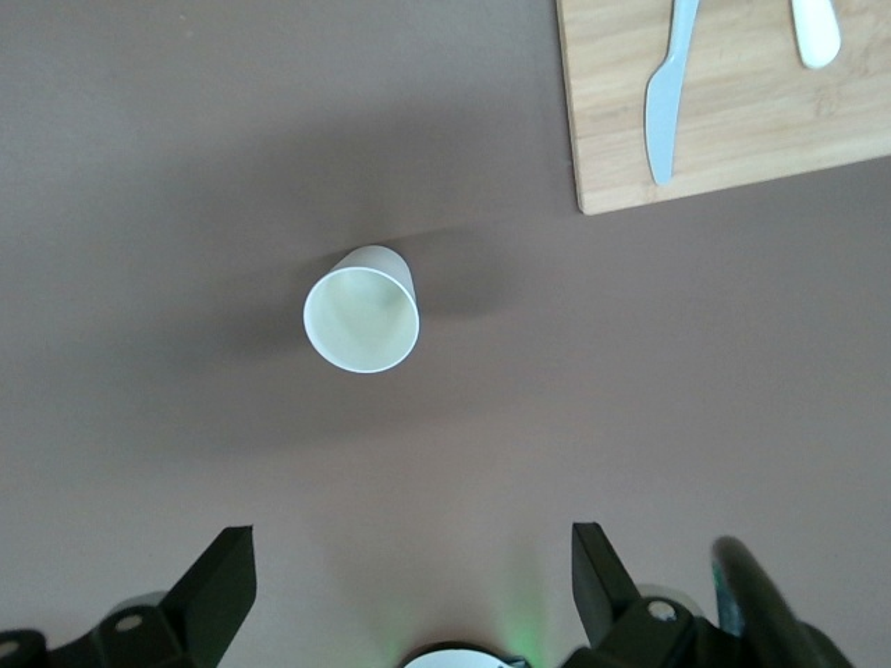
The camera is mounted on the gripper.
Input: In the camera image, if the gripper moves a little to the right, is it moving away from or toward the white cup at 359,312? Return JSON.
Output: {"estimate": "away from"}
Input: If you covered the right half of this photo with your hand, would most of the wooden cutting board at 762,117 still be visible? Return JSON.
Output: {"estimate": "no"}
